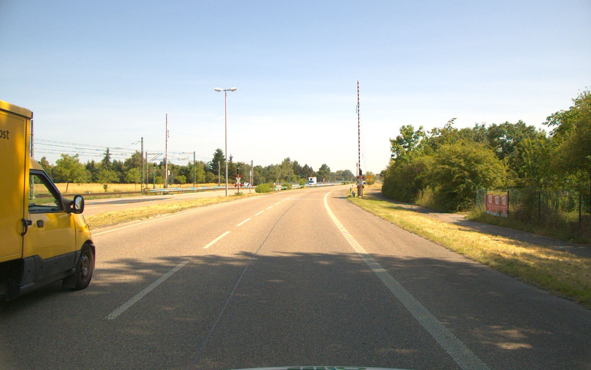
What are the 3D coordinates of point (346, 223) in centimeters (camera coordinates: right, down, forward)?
(173, 150, 1879)

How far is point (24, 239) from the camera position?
528cm

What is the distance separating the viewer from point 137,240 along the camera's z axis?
12787 millimetres

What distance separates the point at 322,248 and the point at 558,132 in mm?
15932

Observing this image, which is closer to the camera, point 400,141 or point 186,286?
point 186,286

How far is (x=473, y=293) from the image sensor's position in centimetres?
693

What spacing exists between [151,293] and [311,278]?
248cm

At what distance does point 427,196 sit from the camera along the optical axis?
1608 inches

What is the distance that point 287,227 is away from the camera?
16.9m

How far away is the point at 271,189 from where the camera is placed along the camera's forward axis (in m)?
74.9

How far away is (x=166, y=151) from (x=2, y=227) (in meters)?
60.7

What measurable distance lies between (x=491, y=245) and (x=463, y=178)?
21.3m

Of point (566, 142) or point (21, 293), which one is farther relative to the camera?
point (566, 142)

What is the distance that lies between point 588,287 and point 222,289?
5186 millimetres

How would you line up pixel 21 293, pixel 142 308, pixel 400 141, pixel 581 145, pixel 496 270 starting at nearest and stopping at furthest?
1. pixel 21 293
2. pixel 142 308
3. pixel 496 270
4. pixel 581 145
5. pixel 400 141

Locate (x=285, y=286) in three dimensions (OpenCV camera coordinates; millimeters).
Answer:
(-223, 1456, 7264)

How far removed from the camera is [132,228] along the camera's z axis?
16.1 m

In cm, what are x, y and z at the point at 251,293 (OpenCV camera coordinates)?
(-67, 147, 685)

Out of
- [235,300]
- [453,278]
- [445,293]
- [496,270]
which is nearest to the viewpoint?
[235,300]

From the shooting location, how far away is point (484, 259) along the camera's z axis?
32.9 ft

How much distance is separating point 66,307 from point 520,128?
81.8 m

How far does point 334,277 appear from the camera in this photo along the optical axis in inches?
324

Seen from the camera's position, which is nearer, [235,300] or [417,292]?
[235,300]
